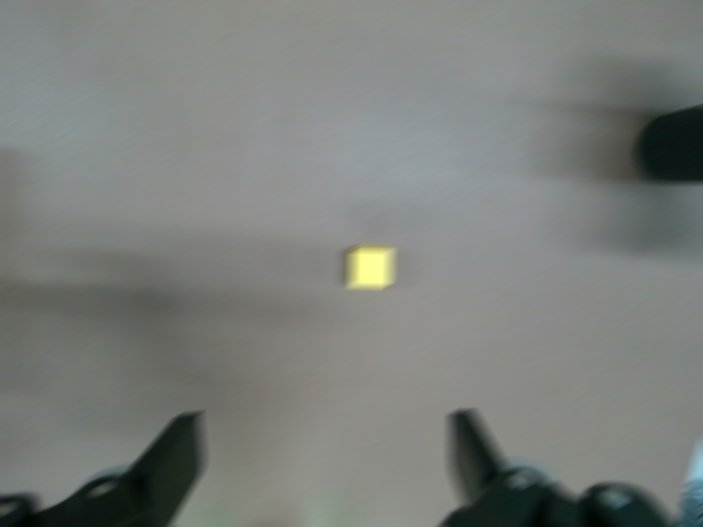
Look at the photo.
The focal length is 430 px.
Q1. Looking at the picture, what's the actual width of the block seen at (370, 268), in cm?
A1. 5.1 centimetres

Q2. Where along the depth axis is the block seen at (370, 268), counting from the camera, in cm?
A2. 56.7 centimetres

